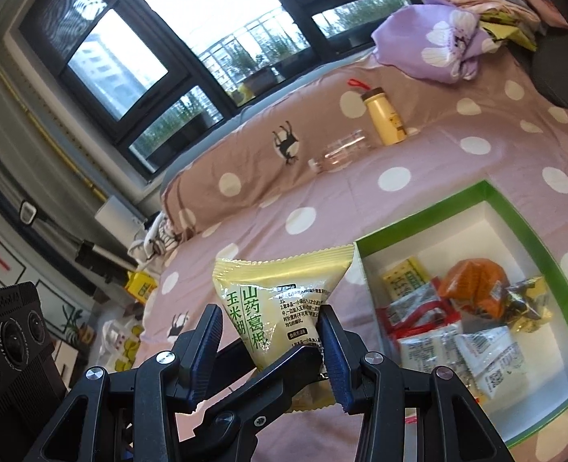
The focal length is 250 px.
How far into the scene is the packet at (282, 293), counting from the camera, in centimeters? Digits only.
10.9
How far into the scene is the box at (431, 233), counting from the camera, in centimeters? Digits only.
28.5
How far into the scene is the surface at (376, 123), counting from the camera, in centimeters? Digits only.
52.2
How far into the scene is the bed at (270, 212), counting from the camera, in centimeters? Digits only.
58.4
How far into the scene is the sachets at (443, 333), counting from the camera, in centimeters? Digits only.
18.6
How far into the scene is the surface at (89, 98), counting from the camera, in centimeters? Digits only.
94.3
